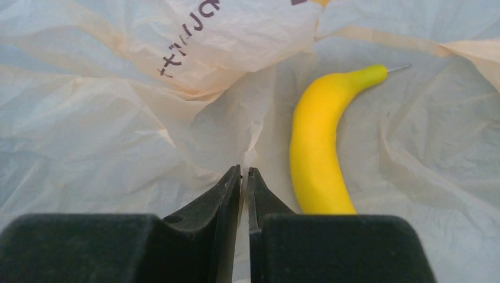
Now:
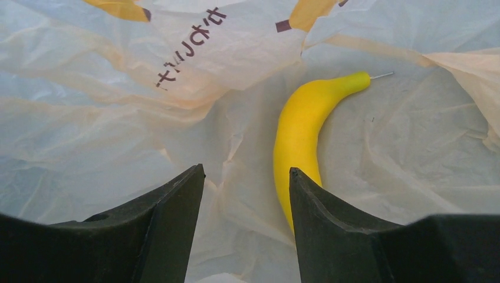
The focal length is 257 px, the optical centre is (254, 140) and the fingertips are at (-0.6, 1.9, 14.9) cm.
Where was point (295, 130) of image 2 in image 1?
[312, 126]
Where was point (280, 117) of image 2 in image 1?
[294, 113]
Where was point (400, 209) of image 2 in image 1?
[423, 206]
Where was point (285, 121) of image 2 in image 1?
[300, 117]
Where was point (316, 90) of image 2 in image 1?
[331, 84]
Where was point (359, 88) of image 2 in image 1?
[375, 81]
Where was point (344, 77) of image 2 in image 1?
[359, 70]
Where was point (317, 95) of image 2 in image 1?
[333, 89]
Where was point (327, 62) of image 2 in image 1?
[340, 55]
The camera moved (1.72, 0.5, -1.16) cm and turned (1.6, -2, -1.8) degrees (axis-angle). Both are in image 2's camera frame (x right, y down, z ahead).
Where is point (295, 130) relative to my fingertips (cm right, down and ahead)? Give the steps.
Same point in image 1: (312, 126)
Lens distortion: small
Without the rotation = (312, 126) rotated by (-1.6, 2, 1.8) degrees = (322, 135)
Parallax in x = 322 - 295 = 27 px
Pixels from centre = 322 - 254 = 68 px
Depth = (focal length · move right - pixels from centre · move ahead) / parallax = (257 · 1.72 - 68 · (-1.16)) / 27 = (442.04 - (-78.88)) / 27 = 520.92 / 27 = 19.3 cm
Right of the camera = (x - centre x) · depth / focal length = (295 - 254) · 19.3 / 257 = 3.1 cm
Down from the camera = (y - centre y) · depth / focal length = (130 - 140) · 19.3 / 257 = -0.8 cm
From the fingertips = (right, down, depth) - fingertips = (3.1, -0.8, 19.3) - (-0.6, 1.9, 14.9) = (3.7, -2.7, 4.4) cm
Between the fingers? no
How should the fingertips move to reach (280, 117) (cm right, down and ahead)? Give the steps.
Same point in image 1: (294, 113)
Lens distortion: small
Without the rotation = (294, 113) rotated by (-1.6, 2, 1.8) degrees = (304, 122)
Parallax in x = 304 - 280 = 24 px
Pixels from centre = 304 - 254 = 50 px
Depth = (focal length · move right - pixels from centre · move ahead) / parallax = (257 · 1.72 - 50 · (-1.16)) / 24 = (442.04 - (-58)) / 24 = 500.04 / 24 = 20.8 cm
Right of the camera = (x - centre x) · depth / focal length = (280 - 254) · 20.8 / 257 = 2.1 cm
Down from the camera = (y - centre y) · depth / focal length = (117 - 140) · 20.8 / 257 = -1.9 cm
From the fingertips = (right, down, depth) - fingertips = (2.1, -1.9, 20.8) - (-0.6, 1.9, 14.9) = (2.7, -3.8, 5.9) cm
Between the fingers? no
